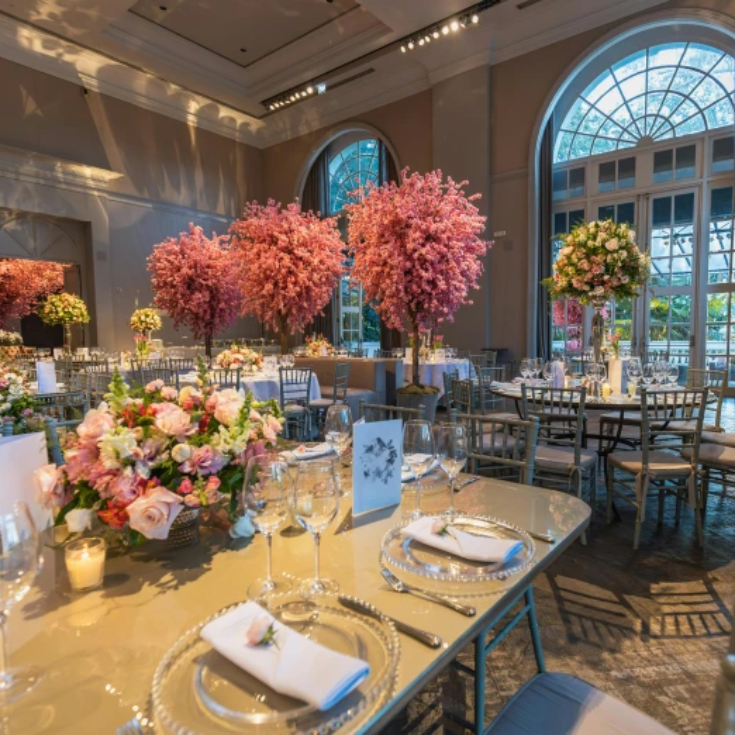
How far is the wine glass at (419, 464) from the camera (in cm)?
141.6
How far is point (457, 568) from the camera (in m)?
1.04
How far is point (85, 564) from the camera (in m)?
0.96
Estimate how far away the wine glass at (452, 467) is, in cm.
138.9
